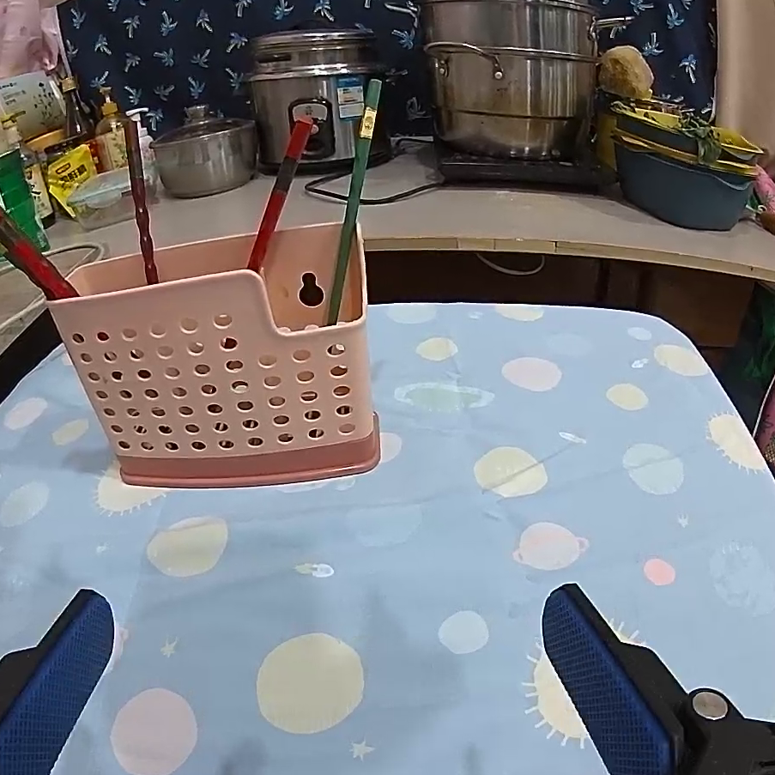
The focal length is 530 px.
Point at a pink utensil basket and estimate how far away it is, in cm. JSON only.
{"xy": [213, 379], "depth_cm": 29.9}
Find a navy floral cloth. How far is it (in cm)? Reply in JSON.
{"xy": [165, 34], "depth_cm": 87.6}
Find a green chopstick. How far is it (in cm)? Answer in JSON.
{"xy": [375, 85], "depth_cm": 25.9}
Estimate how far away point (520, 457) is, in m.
0.334
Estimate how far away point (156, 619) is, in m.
0.277
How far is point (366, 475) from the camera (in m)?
0.341
